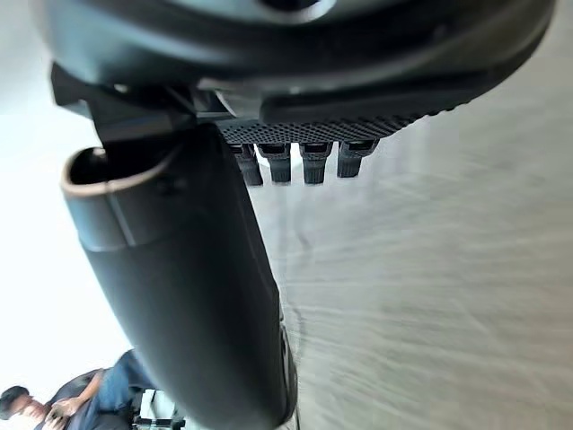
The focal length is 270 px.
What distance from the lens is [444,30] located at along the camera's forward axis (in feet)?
0.142

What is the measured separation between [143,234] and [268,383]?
0.048 meters

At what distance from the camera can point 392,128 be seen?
3.08 inches

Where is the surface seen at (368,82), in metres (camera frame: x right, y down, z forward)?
(0.016, -0.026, 0.054)

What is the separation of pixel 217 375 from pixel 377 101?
71 mm

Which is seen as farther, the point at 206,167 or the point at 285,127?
the point at 285,127

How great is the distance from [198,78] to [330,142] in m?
0.058

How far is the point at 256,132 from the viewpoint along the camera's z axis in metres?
0.077

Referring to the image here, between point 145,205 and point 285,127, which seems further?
point 285,127

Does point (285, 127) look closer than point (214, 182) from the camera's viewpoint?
No

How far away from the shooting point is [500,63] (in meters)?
0.051

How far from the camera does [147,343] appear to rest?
5.9cm

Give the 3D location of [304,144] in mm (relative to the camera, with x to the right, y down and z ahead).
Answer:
(7, -25, 97)

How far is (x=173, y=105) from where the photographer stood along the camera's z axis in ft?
0.176

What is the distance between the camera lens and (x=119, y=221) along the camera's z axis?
48 millimetres

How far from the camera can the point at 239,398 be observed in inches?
2.51

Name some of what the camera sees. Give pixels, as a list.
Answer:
- person (53,405)

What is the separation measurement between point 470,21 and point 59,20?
6.5 centimetres
